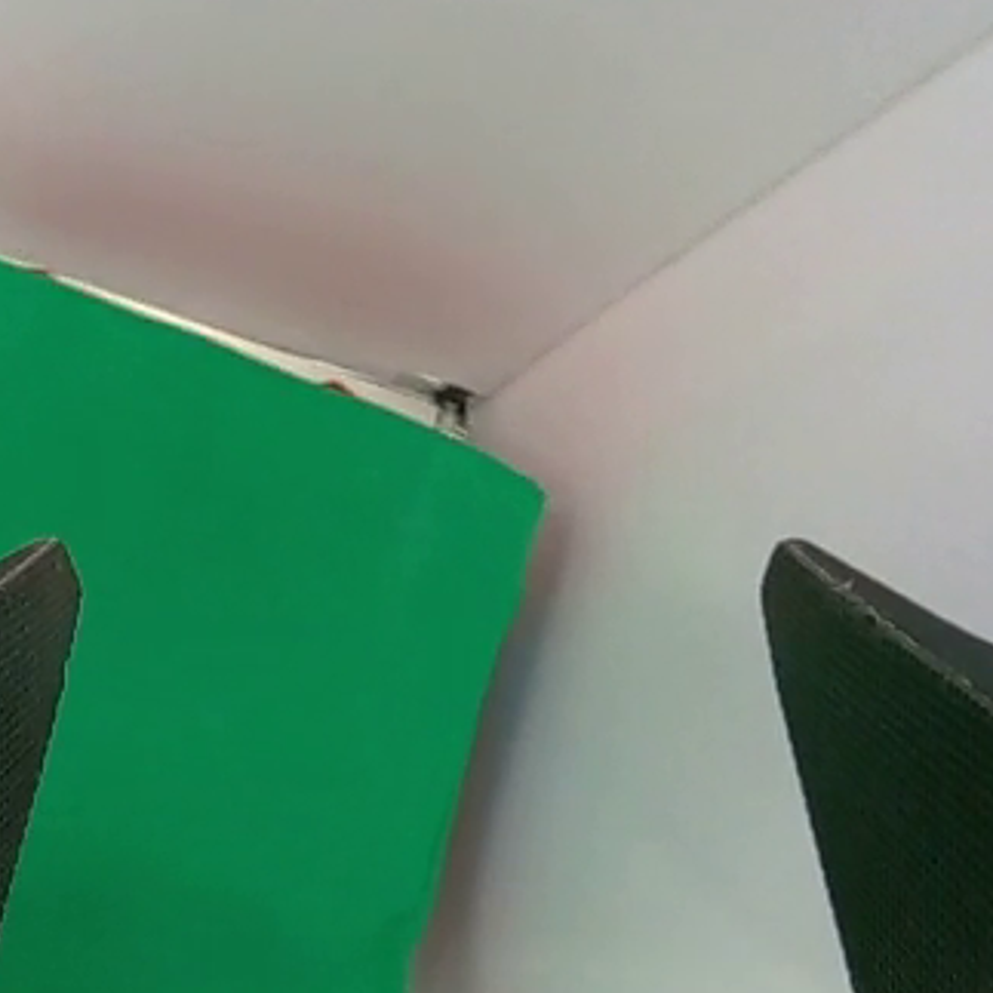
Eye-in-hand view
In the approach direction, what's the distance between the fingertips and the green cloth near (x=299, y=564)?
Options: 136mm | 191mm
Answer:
136mm
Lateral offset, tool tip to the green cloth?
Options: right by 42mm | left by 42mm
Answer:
left by 42mm
